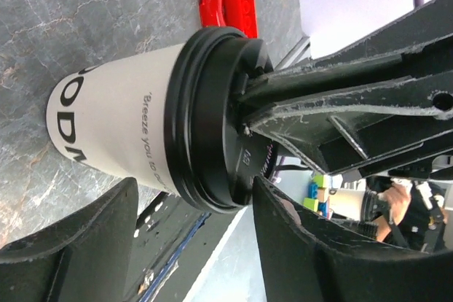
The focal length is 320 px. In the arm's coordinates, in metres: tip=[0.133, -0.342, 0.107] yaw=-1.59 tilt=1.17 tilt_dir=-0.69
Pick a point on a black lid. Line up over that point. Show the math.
Black lid: pixel (219, 155)
Spot straight below the gripper: (67, 167)
Error right in the image: about -0.017 m (measured parallel to the ground, though from here the point appears right of the landing spot)
Error up in the image: about 0.017 m
Image right, in the arm's axes = (cos(yaw), sin(yaw)) = (cos(-1.59), sin(-1.59)) = (-0.019, -1.000)
Image up, in the arm's axes = (-sin(yaw), cos(yaw)) = (1.000, -0.019)
Move = error right * image right + error up * image up = -0.017 * (-0.019, -1.000) + 0.017 * (1.000, -0.019) = (0.017, 0.017) m
Goal = tip + move = (0.133, -0.342) + (0.017, 0.017) = (0.150, -0.325) m
Length of the move = sqrt(0.017^2 + 0.017^2) = 0.024 m
Lined up before moving (within 0.02 m)? 0.024 >= 0.02, so no
